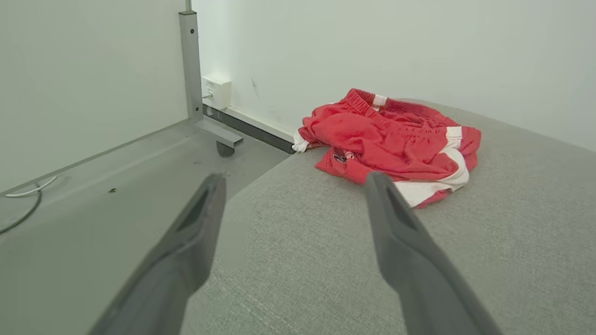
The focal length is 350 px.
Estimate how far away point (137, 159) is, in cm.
93.1
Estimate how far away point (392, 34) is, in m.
0.733
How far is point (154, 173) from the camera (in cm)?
88.4
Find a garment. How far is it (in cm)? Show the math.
Location: (392, 136)
Opposite edges: (312, 114), (469, 176)
Apparent size = sqrt((469 - 312)^2 + (176 - 114)^2) = 169 px
Actual size ≈ 18.9 cm
Depth = focal length * actual size / apparent size = 350 * 18.9 / 169 = 39.1 cm
